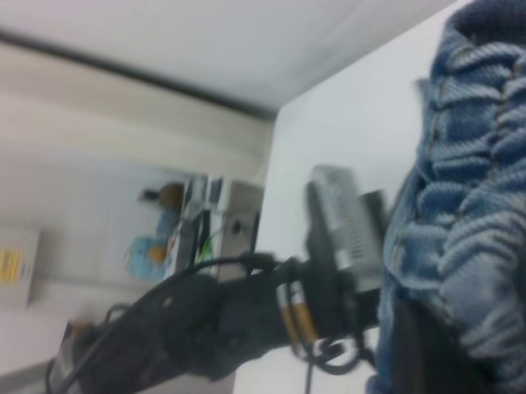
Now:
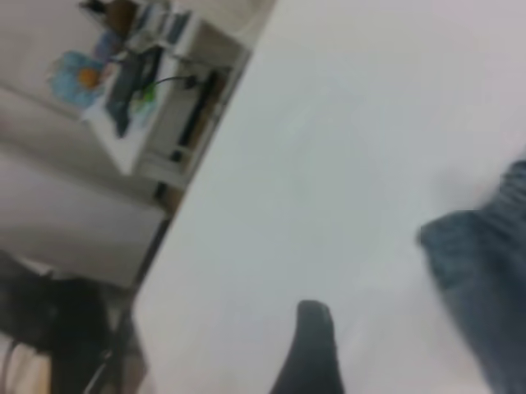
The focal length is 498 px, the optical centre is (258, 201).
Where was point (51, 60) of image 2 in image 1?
[124, 249]
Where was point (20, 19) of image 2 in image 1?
[93, 224]
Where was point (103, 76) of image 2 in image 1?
[169, 248]
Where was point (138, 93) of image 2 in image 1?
[198, 250]
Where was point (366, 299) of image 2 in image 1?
hidden
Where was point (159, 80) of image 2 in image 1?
[212, 234]
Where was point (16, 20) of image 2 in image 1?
[91, 226]
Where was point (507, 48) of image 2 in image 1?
[386, 143]
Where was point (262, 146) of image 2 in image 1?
[285, 250]
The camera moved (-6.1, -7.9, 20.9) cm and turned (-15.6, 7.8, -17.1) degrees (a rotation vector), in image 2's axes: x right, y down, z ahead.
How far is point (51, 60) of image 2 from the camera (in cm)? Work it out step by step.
In image 1: (124, 249)
Lens distortion: small
Without the rotation = (124, 249) rotated by (15.6, -7.8, 17.1) degrees = (57, 57)
Disparity in x = 57 - 51 = 6 px, too small to triangulate
Depth ~ 252.8 cm
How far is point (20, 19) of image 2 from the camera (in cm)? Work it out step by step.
In image 1: (93, 224)
Lens distortion: small
Without the rotation = (93, 224) rotated by (15.6, -7.8, 17.1) degrees = (28, 19)
Disparity in x = 28 - 20 = 8 px, too small to triangulate
Depth ~ 240.3 cm
